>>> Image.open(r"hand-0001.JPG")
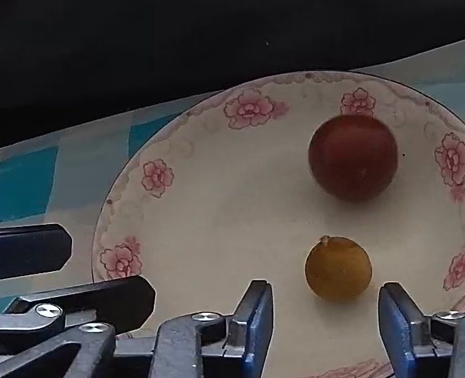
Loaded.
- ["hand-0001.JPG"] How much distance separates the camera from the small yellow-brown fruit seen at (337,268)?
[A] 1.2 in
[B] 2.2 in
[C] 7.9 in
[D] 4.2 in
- [C] 7.9 in
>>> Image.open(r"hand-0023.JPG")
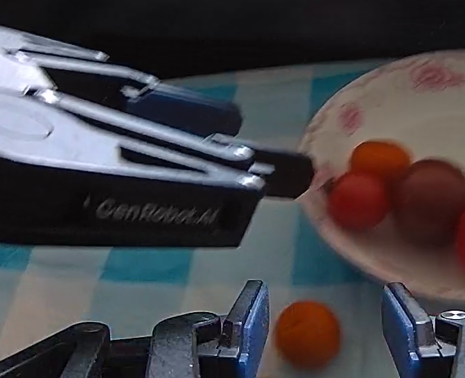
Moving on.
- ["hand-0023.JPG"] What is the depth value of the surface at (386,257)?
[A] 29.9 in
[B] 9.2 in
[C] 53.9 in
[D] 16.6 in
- [B] 9.2 in
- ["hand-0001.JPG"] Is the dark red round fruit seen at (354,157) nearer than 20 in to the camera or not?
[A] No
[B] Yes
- [B] Yes
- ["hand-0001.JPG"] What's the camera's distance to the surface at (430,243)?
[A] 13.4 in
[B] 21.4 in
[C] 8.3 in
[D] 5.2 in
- [C] 8.3 in
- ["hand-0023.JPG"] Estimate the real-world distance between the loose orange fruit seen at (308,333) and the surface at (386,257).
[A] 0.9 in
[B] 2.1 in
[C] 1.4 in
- [B] 2.1 in
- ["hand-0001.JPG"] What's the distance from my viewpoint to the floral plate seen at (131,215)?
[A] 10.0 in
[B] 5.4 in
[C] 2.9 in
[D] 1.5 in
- [A] 10.0 in
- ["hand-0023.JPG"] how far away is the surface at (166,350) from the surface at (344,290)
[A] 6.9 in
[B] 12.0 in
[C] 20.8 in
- [A] 6.9 in
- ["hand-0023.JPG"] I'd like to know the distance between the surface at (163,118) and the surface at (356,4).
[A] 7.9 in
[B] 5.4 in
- [A] 7.9 in
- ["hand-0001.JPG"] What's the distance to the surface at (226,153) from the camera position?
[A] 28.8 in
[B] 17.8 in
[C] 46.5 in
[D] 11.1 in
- [D] 11.1 in
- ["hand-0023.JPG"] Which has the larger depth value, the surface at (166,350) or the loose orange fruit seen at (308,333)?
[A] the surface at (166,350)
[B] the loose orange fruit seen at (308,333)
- [B] the loose orange fruit seen at (308,333)
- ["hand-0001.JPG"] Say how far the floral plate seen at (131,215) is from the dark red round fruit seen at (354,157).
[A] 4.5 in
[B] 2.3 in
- [A] 4.5 in
